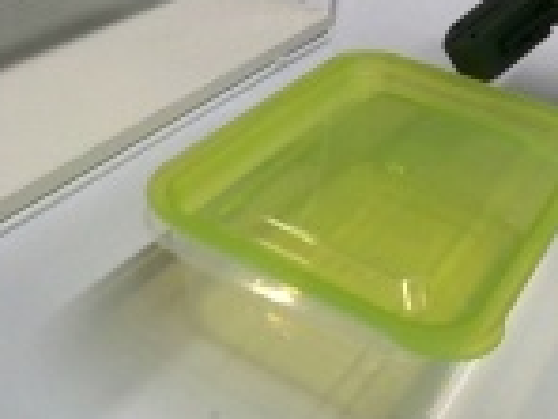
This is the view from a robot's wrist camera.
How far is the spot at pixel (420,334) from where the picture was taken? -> Approximately 21.0cm
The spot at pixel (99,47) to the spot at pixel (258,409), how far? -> Approximately 22.1cm
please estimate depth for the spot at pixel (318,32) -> Approximately 45.8cm
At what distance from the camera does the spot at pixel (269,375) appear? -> Approximately 25.7cm
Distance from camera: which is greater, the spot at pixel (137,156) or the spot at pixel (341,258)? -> The spot at pixel (137,156)
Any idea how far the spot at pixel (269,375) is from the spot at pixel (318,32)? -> Approximately 25.3cm
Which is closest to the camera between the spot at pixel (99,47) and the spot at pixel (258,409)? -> The spot at pixel (258,409)
